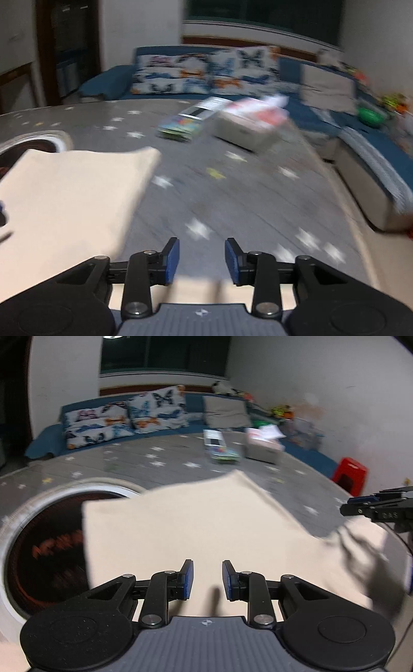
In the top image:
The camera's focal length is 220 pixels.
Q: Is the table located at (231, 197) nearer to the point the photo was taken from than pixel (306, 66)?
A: yes
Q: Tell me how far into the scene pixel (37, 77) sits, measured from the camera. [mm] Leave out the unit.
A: 1900
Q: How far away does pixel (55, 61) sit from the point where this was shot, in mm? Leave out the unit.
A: 2071
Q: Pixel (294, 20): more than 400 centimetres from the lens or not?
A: no
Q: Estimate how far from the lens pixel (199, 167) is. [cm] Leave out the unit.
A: 33.6
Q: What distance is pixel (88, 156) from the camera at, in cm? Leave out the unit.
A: 33.4
